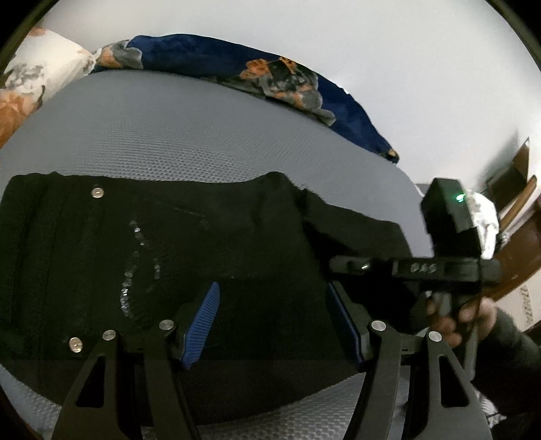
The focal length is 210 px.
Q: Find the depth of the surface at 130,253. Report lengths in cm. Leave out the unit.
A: 12.8
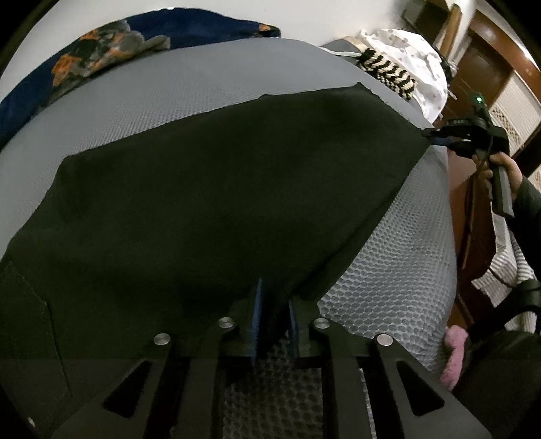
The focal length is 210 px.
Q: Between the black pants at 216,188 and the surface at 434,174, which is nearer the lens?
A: black pants at 216,188
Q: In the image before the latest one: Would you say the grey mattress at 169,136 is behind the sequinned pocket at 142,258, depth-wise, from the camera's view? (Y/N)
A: Y
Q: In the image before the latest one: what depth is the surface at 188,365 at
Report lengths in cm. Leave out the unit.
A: 6.2
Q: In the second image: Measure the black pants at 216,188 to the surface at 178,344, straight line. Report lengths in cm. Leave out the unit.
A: 11.1
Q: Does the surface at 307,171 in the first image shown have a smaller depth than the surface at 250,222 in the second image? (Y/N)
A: N
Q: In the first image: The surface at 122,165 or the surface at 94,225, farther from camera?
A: surface at 122,165
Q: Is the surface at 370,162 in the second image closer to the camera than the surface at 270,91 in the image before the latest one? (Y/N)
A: Y
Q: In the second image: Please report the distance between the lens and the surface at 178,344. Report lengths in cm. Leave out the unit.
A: 6.3
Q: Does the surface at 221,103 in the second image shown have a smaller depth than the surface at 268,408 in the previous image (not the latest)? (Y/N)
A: N
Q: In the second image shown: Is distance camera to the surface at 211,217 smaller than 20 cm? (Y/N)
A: Y
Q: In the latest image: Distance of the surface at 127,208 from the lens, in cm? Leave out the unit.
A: 12.6
